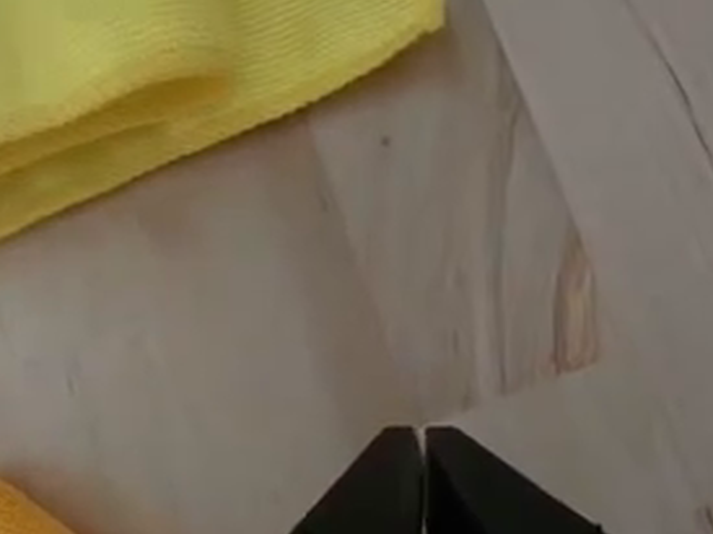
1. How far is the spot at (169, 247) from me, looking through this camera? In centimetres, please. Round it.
Close to 19 cm.
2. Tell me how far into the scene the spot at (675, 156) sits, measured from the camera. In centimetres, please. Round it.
Looks like 17 cm.
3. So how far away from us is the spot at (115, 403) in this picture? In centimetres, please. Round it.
Somewhere near 19 cm.
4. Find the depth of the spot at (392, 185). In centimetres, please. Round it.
I'd estimate 18 cm.
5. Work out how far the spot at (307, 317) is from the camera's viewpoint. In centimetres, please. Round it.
Roughly 18 cm.
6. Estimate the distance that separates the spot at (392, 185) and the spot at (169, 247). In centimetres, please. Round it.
The distance is about 5 cm.
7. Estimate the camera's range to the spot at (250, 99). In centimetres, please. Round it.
Around 19 cm.
